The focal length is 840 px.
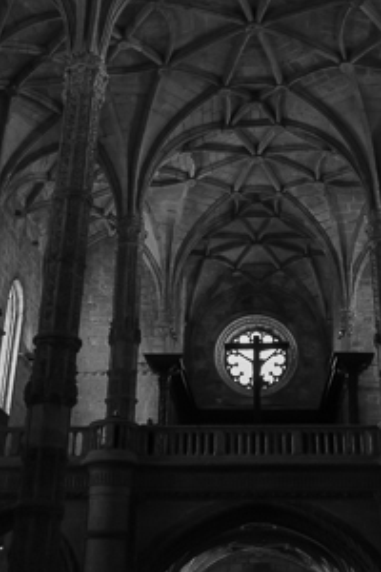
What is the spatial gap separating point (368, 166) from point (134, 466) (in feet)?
42.4

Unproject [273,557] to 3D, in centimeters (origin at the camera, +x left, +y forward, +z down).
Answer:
(-365, 3813, 1171)

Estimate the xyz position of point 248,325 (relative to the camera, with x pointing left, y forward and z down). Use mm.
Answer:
(-2779, 40494, 1815)

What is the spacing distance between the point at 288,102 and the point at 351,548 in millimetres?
15155

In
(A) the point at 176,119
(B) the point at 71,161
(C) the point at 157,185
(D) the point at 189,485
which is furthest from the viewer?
(C) the point at 157,185

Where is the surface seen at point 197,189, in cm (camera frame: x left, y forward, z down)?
(-28, 3551, -407)

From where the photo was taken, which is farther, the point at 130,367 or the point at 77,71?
the point at 130,367

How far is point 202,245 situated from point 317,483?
57.0ft

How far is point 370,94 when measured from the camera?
2830 cm

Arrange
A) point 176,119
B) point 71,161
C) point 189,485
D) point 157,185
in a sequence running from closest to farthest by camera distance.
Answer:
point 71,161
point 189,485
point 176,119
point 157,185

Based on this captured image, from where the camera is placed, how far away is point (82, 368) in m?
36.7

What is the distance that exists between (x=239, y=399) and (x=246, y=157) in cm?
1141

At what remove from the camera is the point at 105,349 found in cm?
3726

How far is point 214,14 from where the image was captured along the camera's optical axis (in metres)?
25.9

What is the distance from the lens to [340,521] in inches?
925

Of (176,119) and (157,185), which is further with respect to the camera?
(157,185)

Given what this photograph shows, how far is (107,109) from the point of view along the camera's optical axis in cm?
2856

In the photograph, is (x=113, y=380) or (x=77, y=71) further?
(x=113, y=380)

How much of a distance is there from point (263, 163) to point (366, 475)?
14.9 meters

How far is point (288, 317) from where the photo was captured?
40520mm

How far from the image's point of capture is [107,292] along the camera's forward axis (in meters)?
37.9

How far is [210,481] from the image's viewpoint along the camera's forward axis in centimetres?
2405

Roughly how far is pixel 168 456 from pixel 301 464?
3699 millimetres
